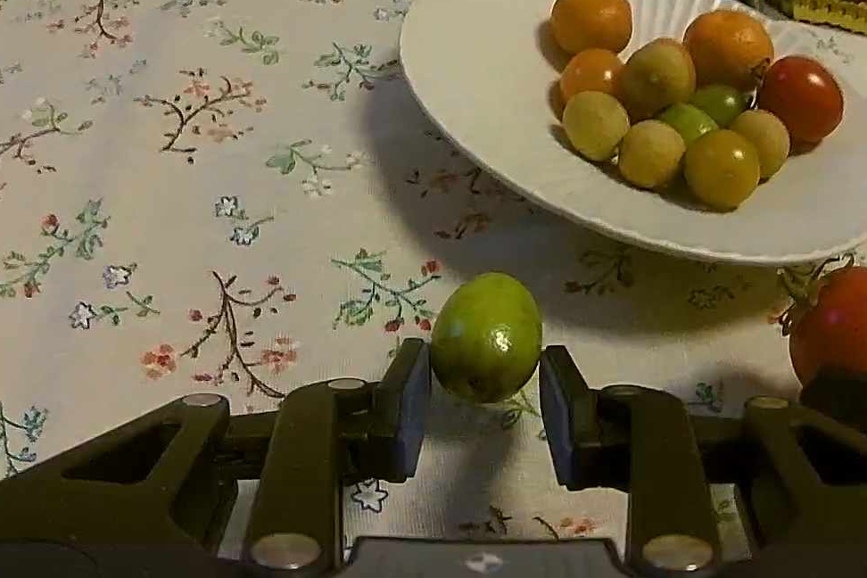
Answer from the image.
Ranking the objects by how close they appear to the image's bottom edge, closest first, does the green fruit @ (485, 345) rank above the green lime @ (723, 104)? yes
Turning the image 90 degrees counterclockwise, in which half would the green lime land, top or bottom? top
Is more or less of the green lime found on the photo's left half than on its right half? less
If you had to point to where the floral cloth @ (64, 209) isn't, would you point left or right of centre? right
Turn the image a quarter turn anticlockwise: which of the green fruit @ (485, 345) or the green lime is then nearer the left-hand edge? the green lime
